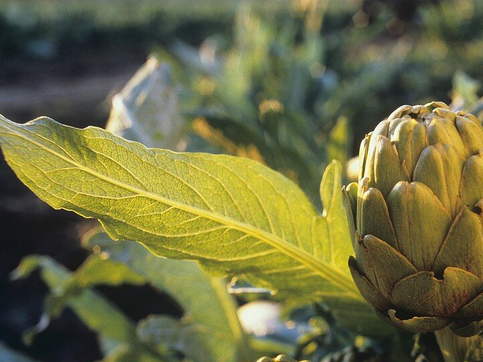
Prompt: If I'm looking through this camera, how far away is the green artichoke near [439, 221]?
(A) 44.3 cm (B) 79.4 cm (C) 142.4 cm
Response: (A) 44.3 cm

